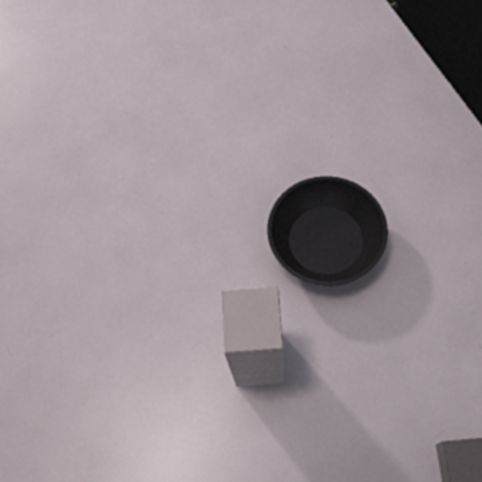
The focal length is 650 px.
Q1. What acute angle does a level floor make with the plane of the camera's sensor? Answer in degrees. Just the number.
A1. 24

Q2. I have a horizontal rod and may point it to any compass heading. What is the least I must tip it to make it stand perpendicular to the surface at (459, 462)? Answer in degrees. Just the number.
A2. 90

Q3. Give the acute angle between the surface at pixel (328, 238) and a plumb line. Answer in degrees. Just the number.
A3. 90

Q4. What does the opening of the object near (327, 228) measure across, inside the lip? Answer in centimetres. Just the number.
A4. 10.1

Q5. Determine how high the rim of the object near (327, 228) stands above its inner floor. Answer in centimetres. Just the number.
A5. 2.4

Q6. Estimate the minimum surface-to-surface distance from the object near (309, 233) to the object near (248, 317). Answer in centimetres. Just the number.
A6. 4.2

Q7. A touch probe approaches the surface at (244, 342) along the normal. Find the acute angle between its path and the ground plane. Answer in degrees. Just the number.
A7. 90

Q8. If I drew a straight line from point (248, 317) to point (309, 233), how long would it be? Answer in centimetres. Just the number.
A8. 17.1

